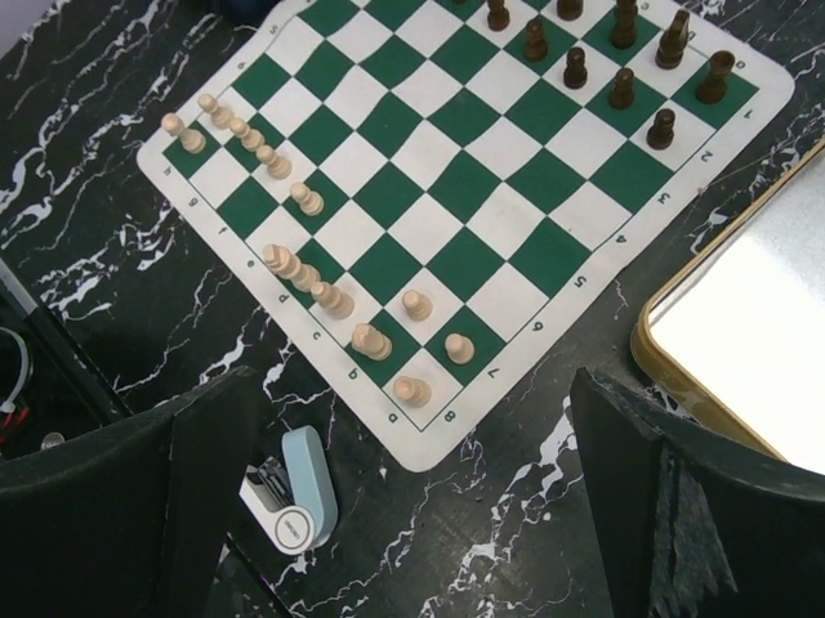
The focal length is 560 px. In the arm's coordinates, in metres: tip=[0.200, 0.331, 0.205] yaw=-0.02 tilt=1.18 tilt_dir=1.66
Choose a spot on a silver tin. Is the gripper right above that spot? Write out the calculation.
Silver tin: at (823, 296)
Spot straight below the gripper: (503, 434)
Offset right in the image ~ 0.179 m
Offset up in the image ~ 0.069 m
Image right, in the arm's axes = (cos(yaw), sin(yaw)) = (cos(-0.02), sin(-0.02)) = (1.000, -0.020)
Image up, in the arm's axes = (-sin(yaw), cos(yaw)) = (0.020, 1.000)
Move = offset right * image right + offset up * image up = 0.179 * (1.000, -0.020) + 0.069 * (0.020, 1.000) = (0.180, 0.065) m
Goal = tip + move = (0.200, 0.331) + (0.180, 0.065) = (0.380, 0.396) m
Distance to move = sqrt(0.180**2 + 0.065**2) = 0.191 m
Lined up (within 0.02 m)? 0.191 >= 0.02, so no
